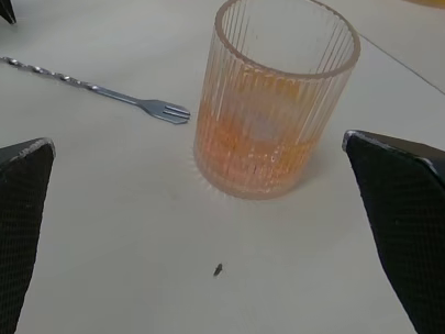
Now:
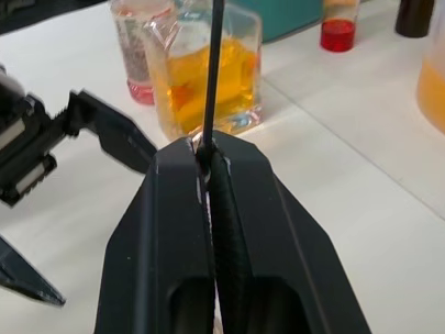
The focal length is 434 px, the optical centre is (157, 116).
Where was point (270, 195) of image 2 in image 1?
on the gripper
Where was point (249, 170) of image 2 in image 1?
on the gripper
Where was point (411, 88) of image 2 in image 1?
out of view
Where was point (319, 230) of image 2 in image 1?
on the gripper
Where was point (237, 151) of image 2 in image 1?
on the gripper
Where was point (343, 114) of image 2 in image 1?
out of view
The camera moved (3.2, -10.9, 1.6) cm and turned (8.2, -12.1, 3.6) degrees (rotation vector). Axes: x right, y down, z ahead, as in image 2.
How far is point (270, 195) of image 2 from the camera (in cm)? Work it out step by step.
Same point in image 1: it moves with the camera, so can't triangulate
Depth ≈ 7.0 cm
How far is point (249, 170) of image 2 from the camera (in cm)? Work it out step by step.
Same point in image 1: it moves with the camera, so can't triangulate
Depth ≈ 7.4 cm
